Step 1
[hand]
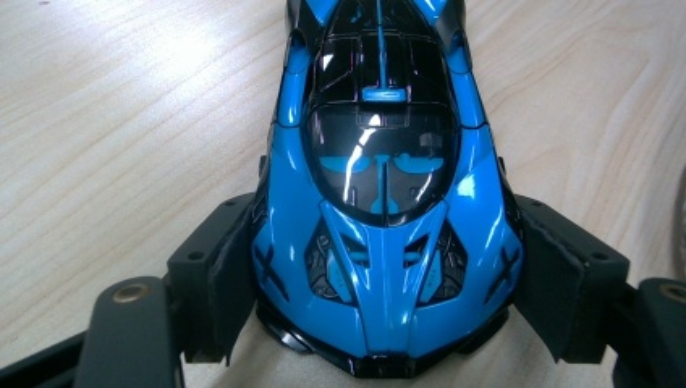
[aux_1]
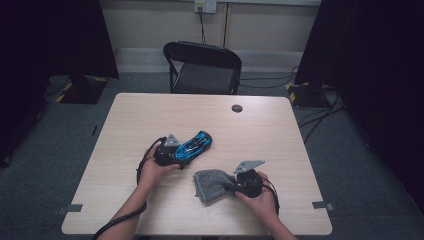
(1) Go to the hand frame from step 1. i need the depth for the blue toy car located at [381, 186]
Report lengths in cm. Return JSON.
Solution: {"answer_cm": 8.0}
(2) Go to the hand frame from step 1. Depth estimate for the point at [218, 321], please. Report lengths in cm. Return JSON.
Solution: {"answer_cm": 6.5}
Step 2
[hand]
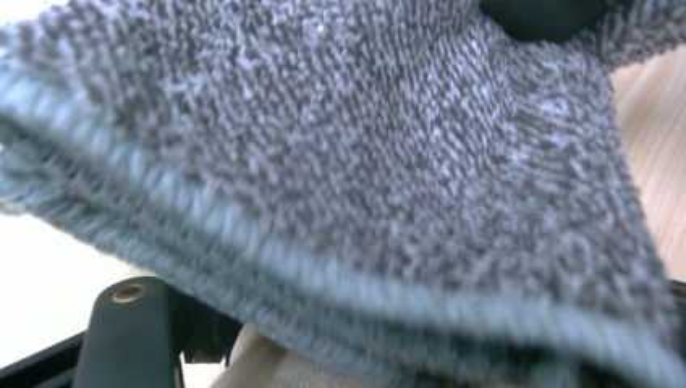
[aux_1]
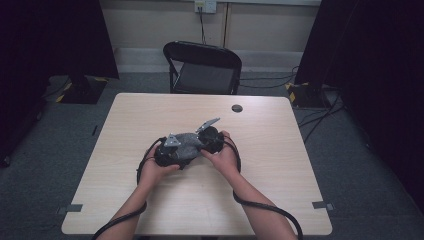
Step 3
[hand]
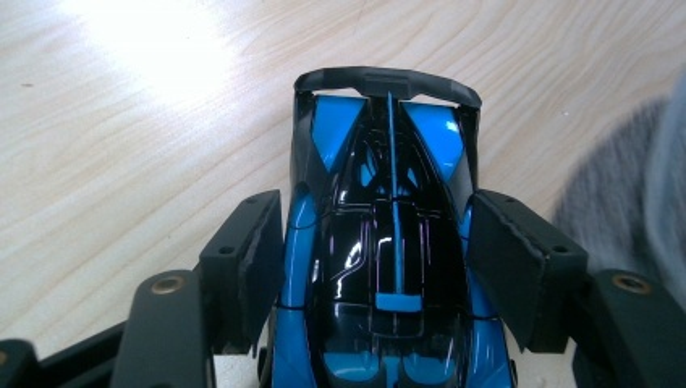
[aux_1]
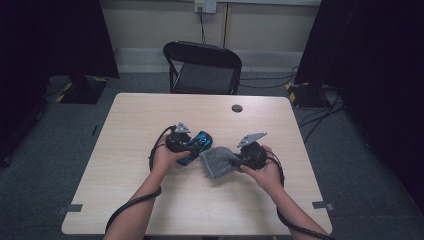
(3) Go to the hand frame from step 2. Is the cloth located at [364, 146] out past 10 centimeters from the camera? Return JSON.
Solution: {"answer": false}
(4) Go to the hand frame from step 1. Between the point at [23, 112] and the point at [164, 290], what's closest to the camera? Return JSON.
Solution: {"answer": "point at [164, 290]"}
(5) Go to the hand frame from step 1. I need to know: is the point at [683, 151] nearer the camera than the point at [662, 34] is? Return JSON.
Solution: {"answer": true}
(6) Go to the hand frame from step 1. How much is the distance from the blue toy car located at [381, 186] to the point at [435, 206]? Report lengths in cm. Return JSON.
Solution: {"answer_cm": 1.3}
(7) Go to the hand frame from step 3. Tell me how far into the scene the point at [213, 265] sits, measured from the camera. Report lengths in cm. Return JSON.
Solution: {"answer_cm": 6.6}
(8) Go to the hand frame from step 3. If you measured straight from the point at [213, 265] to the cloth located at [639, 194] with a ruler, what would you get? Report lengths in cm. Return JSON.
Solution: {"answer_cm": 17.7}
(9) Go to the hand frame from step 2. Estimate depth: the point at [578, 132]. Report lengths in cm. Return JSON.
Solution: {"answer_cm": 6.1}
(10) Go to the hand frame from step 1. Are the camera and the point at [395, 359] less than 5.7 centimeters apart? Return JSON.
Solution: {"answer": false}
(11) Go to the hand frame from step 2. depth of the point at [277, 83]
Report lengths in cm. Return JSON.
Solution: {"answer_cm": 5.8}
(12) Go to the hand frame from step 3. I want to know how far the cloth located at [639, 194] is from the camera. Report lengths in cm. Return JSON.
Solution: {"answer_cm": 15.1}
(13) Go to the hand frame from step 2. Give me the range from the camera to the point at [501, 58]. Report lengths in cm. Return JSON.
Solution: {"answer_cm": 7.2}
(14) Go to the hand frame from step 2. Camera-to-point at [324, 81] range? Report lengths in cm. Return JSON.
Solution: {"answer_cm": 6.0}
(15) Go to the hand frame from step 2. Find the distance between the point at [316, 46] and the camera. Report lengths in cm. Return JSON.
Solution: {"answer_cm": 6.1}
